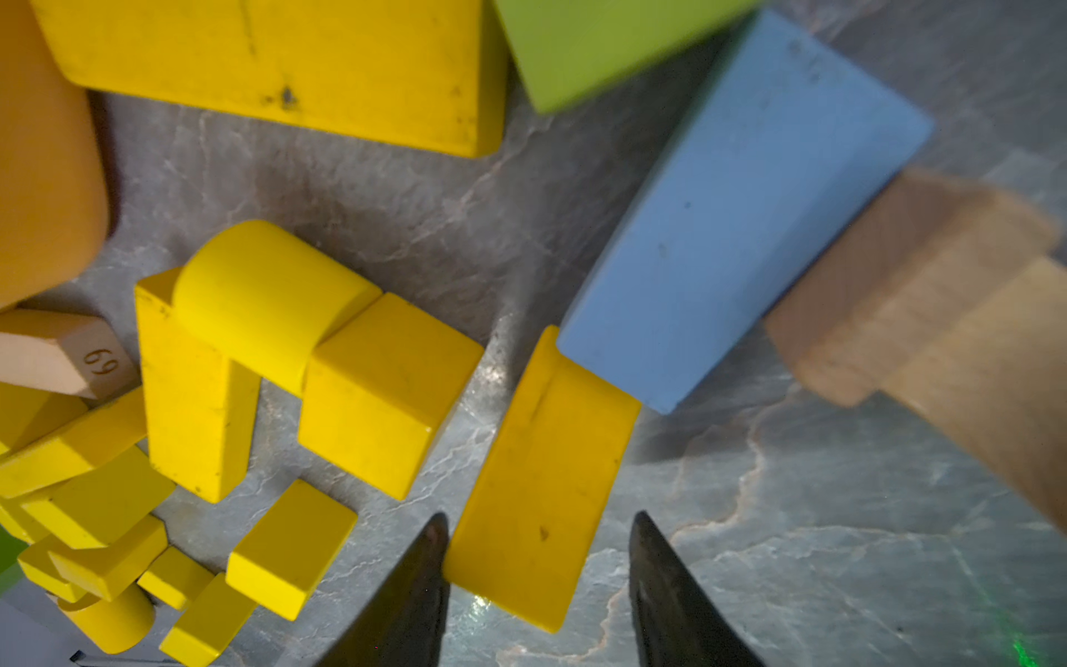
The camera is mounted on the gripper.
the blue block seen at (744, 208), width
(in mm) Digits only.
29

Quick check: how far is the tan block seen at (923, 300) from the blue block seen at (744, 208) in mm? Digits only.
25

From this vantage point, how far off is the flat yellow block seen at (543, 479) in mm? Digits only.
78

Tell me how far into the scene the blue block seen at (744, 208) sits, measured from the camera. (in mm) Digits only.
60

